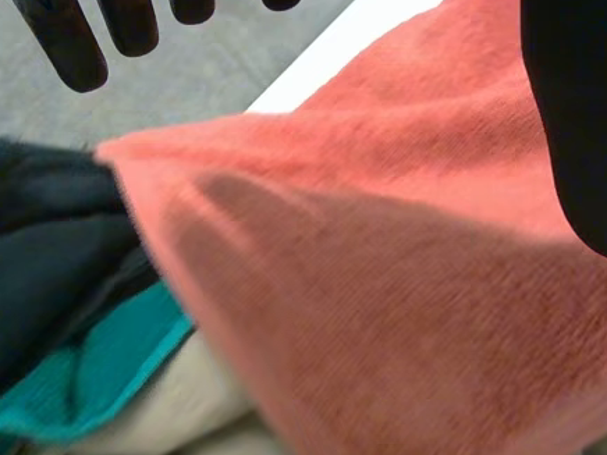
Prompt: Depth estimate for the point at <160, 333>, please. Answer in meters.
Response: 0.198 m

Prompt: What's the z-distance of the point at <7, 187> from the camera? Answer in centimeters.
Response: 23.2 cm

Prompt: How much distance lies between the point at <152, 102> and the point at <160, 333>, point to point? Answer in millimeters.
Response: 471 mm

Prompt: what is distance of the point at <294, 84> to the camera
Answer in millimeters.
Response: 602 mm

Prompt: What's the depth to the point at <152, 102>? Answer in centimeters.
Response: 61.5 cm

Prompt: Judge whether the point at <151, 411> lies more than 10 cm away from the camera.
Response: Yes

